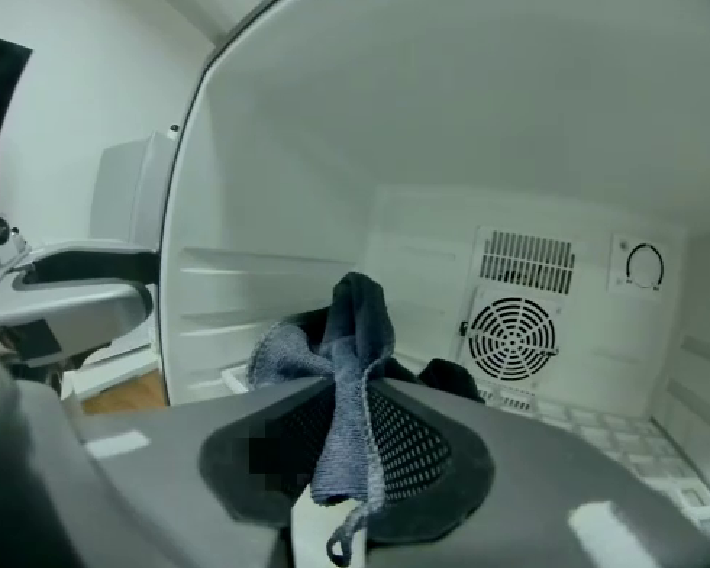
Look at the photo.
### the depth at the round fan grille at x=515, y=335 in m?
0.175m

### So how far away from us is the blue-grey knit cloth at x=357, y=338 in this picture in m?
0.113m

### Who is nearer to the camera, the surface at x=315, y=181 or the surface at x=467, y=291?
The surface at x=315, y=181

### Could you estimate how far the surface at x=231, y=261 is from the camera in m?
0.130m

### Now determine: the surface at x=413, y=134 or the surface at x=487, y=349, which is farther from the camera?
The surface at x=487, y=349

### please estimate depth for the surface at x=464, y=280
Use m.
0.208m

